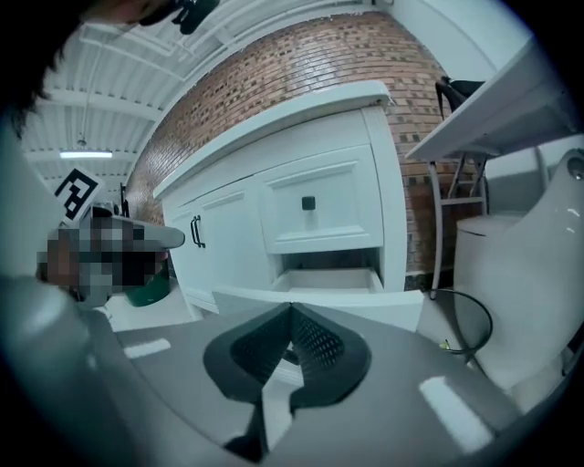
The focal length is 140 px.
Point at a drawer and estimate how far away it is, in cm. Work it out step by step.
Position in the image: (319, 203)
Endpoints: (260, 212), (379, 194)
Apparent size = sqrt((379 - 260)^2 + (212 - 194)^2) = 120 px
Actual size: about 28.1 cm
Distance from the camera = focal length * actual size / apparent size = 140 * 28.1 / 120 = 32.8 cm
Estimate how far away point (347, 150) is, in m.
0.26
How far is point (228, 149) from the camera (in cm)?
34.4
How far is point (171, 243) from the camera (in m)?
0.15
